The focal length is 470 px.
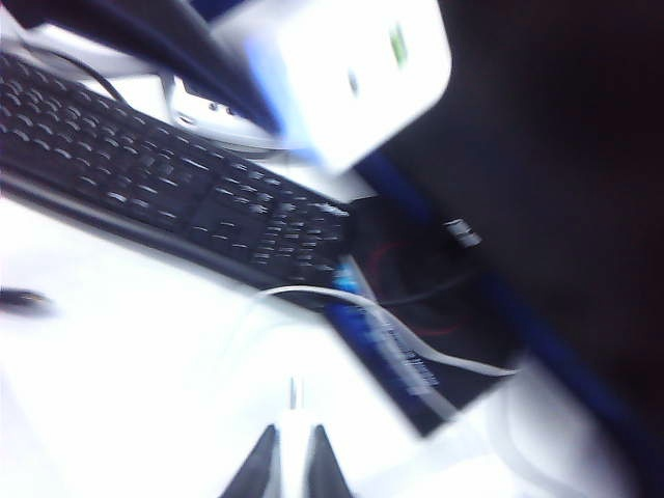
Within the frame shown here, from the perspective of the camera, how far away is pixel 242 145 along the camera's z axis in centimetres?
54.8

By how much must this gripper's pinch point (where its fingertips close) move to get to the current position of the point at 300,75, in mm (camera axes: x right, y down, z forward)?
(0, -77, 13)

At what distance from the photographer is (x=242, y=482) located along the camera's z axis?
0.080 meters

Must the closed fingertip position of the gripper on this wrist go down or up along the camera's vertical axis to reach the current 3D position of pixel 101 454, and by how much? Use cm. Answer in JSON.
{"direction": "down", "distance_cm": 10.4}

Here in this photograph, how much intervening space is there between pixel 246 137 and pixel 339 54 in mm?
444

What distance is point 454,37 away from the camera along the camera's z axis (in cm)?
35.6

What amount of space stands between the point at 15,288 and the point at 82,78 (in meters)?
0.291

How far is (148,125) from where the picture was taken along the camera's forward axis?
49.7cm

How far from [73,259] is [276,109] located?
349 mm

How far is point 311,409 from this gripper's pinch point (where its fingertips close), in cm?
32.6

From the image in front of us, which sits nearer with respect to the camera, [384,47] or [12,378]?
[384,47]

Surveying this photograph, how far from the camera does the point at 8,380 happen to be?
327 millimetres

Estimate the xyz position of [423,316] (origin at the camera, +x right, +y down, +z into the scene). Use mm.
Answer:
(93, 76, 513)

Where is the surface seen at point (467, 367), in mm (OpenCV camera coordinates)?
(136, 126, 496)

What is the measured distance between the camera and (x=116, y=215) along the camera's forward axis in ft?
1.349

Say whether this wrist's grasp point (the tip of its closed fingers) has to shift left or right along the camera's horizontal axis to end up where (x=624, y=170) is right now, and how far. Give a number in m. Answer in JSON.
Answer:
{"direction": "right", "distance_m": 0.196}

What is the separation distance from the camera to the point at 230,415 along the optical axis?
374 millimetres

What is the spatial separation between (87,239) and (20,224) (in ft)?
0.173

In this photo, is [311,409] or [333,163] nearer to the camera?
[333,163]

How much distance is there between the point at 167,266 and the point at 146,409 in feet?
0.434

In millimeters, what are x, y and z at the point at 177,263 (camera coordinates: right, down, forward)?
(-149, 14, 440)

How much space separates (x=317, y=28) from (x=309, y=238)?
37.6 cm

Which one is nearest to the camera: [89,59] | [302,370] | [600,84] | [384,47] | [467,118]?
[384,47]

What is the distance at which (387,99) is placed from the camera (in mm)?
119

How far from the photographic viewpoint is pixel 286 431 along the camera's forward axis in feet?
0.320

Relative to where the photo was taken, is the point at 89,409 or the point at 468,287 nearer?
the point at 89,409

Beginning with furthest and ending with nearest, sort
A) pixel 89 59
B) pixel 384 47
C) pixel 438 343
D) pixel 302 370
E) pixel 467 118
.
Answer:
pixel 89 59, pixel 438 343, pixel 302 370, pixel 467 118, pixel 384 47
